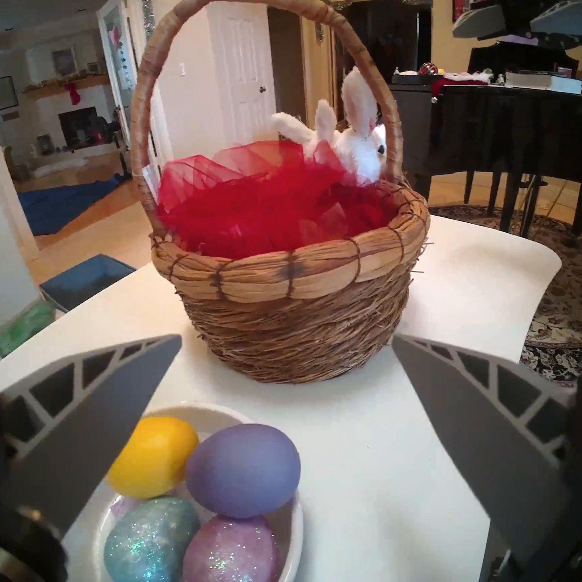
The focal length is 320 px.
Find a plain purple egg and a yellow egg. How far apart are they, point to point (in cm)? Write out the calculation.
Plain purple egg: at (242, 472), depth ≈ 12.8 cm
Yellow egg: at (147, 469), depth ≈ 14.6 cm
Difference in the image plane ≈ 5.2 cm
Depth difference = 14.6 - 12.8 = 1.8 cm
Distance = √(difference in the image plane² + depth difference²) = √(5.2² + 1.8²) = 5.5 cm
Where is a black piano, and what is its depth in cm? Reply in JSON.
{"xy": [576, 137], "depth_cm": 84.4}
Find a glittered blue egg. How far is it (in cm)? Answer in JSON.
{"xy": [147, 543], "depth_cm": 12.2}
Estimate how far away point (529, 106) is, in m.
0.886
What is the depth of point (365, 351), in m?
0.259
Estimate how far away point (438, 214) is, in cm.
238.9
